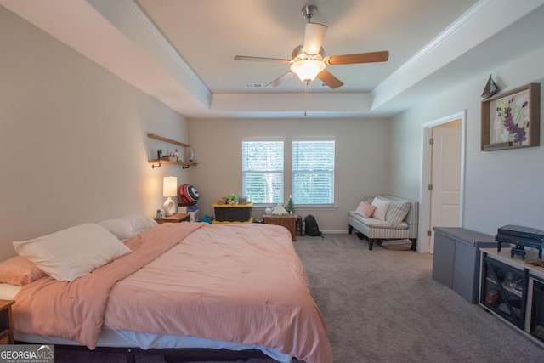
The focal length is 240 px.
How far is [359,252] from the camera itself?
4027 mm

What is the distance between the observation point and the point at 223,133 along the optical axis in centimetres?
524

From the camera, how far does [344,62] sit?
2.26 meters

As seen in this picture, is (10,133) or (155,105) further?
(155,105)

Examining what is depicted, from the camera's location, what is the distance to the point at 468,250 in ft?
8.39

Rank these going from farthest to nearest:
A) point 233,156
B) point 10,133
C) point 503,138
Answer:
point 233,156 → point 503,138 → point 10,133

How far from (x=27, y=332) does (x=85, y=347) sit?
331 millimetres

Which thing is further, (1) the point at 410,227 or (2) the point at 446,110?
(1) the point at 410,227

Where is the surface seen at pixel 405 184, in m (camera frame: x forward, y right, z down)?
(4.54, 2.54, 0.05)

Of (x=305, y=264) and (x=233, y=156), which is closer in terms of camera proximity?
(x=305, y=264)

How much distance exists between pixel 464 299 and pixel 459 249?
519 millimetres

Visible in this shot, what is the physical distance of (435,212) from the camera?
4020 mm

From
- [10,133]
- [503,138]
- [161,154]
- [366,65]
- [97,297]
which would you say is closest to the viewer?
[97,297]

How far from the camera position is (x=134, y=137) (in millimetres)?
3248

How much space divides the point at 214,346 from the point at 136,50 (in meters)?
2.60

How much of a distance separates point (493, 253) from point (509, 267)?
182 millimetres

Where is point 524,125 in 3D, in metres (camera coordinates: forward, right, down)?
(2.27, 2.40, -0.53)

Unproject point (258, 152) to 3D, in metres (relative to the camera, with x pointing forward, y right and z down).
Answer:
(5.29, -0.29, -0.64)

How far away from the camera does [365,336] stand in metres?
1.99

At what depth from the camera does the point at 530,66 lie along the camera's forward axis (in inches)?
89.4

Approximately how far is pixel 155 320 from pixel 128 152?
2398 millimetres

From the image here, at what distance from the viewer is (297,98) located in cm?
454

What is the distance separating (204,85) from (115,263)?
3.23 metres
